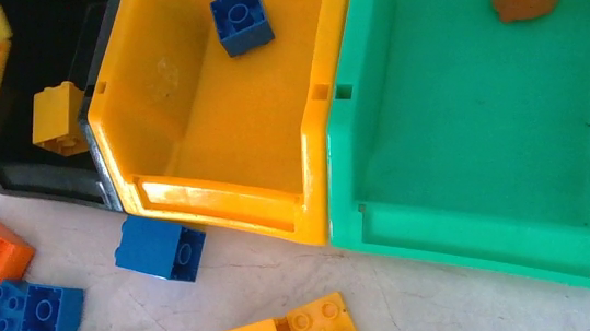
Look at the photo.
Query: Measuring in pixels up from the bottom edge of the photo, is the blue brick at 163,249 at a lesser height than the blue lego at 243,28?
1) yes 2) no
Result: 1)
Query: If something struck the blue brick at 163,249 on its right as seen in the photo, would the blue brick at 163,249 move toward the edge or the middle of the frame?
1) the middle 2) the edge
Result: 2)
